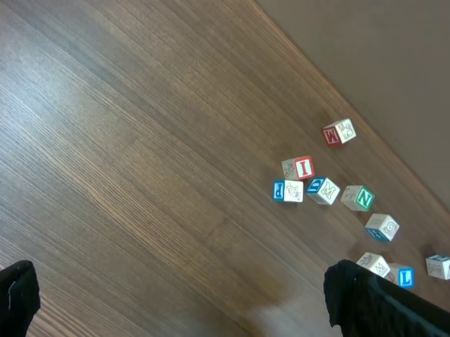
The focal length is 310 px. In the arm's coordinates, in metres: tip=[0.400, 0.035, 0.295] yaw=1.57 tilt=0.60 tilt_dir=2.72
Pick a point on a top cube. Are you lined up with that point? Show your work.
Top cube: at (339, 132)
Spot straight below the gripper: (121, 214)
Gap right in the image ≈ 0.319 m
Gap up in the image ≈ 0.123 m
Image right, in the arm's axes = (cos(yaw), sin(yaw)) = (cos(1.57), sin(1.57)) = (0.001, 1.000)
Image up, in the arm's axes = (-sin(yaw), cos(yaw)) = (-1.000, 0.001)
Move = gap right × image right + gap up × image up = 0.319 × (0.001, 1.000) + 0.123 × (-1.000, 0.001) = (-0.123, 0.319) m
New position = tip + move = (0.400, 0.035) + (-0.123, 0.319) = (0.277, 0.354) m
Distance to move = √((-0.123)² + 0.319²) = 0.342 m
Lined up (within 0.02 m)? 0.342 ≥ 0.02, so no
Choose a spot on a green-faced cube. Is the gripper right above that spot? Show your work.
Green-faced cube: at (358, 197)
Spot straight below the gripper: (121, 214)
Gap right in the image ≈ 0.351 m
Gap up in the image ≈ 0.025 m
Image right, in the arm's axes = (cos(yaw), sin(yaw)) = (cos(1.57), sin(1.57)) = (0.001, 1.000)
Image up, in the arm's axes = (-sin(yaw), cos(yaw)) = (-1.000, 0.001)
Move = gap right × image right + gap up × image up = 0.351 × (0.001, 1.000) + 0.025 × (-1.000, 0.001) = (-0.025, 0.351) m
New position = tip + move = (0.400, 0.035) + (-0.025, 0.351) = (0.375, 0.386) m
Distance to move = √((-0.025)² + 0.351²) = 0.352 m
Lined up (within 0.02 m)? 0.352 ≥ 0.02, so no
